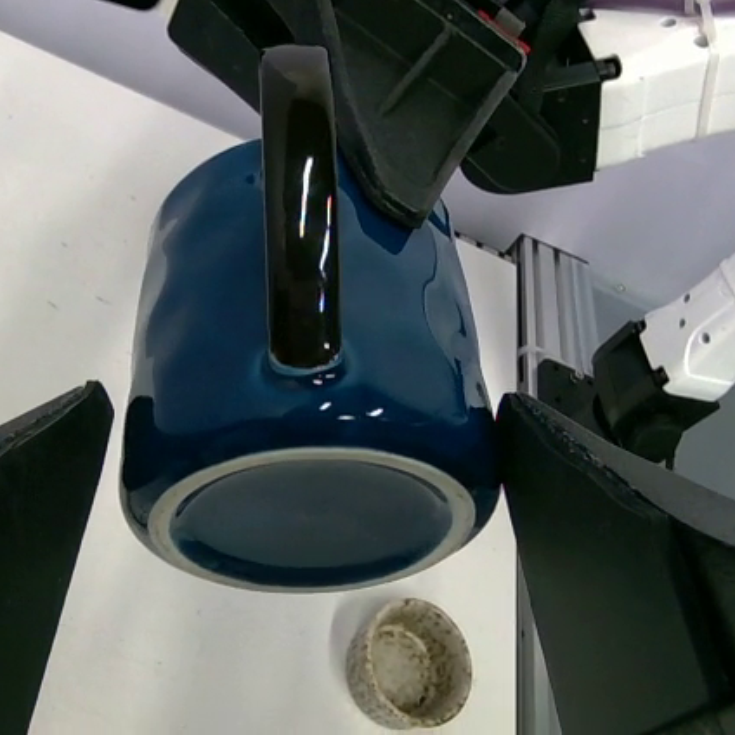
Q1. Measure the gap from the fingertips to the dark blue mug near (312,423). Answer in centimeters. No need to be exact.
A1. Approximately 4 centimeters.

